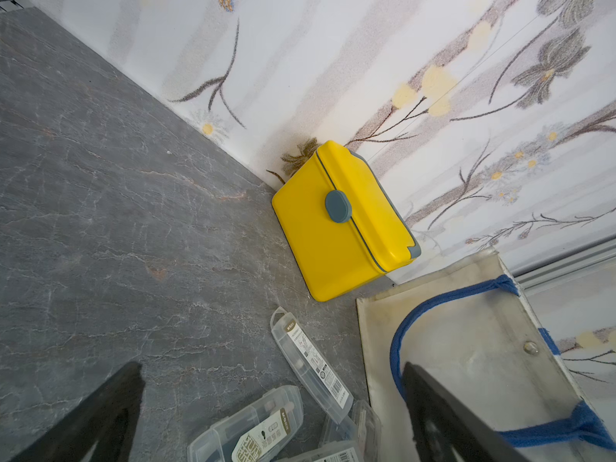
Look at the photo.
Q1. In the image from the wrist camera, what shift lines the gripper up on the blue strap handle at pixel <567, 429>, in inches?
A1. right by 10.1, down by 6.3

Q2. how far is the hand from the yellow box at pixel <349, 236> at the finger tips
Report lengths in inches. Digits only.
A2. 11.9

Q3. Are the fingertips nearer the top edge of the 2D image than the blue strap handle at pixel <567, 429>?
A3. yes

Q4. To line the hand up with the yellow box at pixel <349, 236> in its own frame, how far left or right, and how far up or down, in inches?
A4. right by 4.4, down by 3.6

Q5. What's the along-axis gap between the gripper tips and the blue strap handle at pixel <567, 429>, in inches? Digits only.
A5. 2.5

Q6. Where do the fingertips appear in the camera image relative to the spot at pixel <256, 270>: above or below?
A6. below

